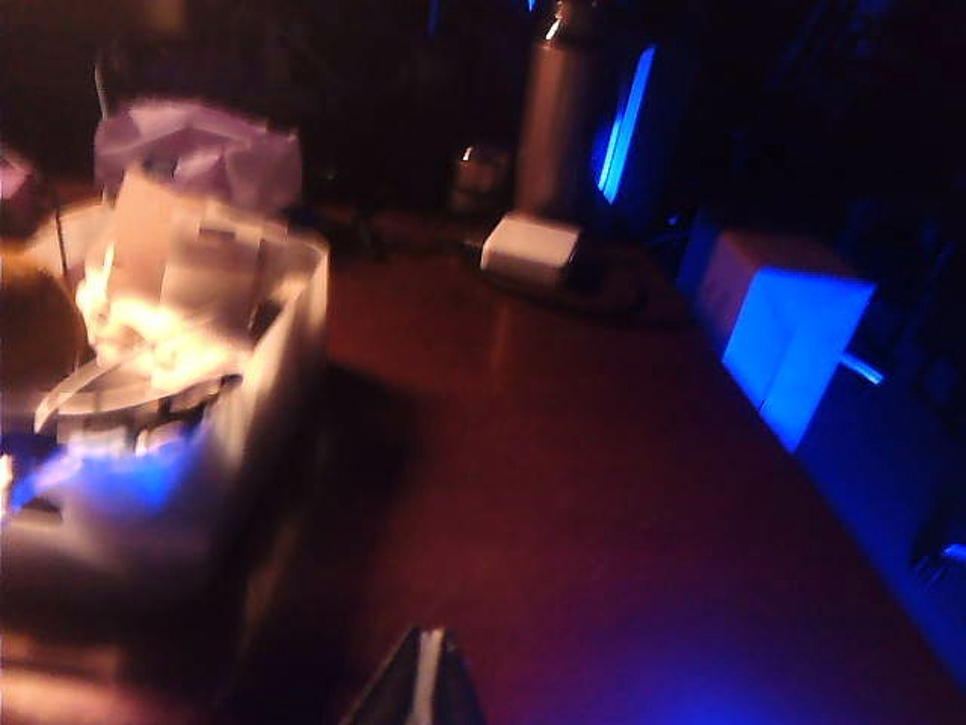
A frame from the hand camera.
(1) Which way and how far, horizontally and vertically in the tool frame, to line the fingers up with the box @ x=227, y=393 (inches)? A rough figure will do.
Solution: 4 inches left / 3 inches down
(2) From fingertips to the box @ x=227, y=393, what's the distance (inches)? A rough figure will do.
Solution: about 9 inches
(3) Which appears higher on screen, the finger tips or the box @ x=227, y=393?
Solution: the box @ x=227, y=393
